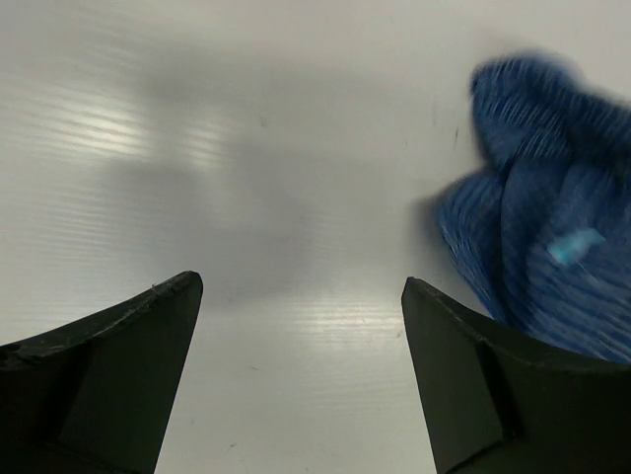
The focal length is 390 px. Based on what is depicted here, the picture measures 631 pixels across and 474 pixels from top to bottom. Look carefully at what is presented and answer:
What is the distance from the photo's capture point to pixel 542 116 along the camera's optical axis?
276mm

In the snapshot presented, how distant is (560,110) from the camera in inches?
10.78

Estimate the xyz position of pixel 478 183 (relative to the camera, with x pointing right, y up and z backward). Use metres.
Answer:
(0.117, 0.041, -0.277)

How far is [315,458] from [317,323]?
123mm

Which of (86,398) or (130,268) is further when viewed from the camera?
(130,268)

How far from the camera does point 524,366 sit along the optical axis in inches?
2.51

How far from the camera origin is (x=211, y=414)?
27.0 cm

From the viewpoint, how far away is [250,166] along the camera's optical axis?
9.16 inches

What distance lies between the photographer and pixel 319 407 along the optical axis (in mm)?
300

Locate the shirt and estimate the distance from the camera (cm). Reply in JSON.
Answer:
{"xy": [547, 247], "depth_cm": 25.7}

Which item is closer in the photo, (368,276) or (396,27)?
(396,27)

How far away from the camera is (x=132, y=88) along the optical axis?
201mm

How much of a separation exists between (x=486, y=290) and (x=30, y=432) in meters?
0.271

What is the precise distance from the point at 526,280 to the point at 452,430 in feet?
0.662

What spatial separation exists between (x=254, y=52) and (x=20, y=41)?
11.2 cm

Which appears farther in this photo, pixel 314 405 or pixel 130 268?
pixel 314 405

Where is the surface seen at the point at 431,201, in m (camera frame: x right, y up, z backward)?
(0.085, 0.028, -0.284)

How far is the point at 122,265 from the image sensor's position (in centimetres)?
22.3
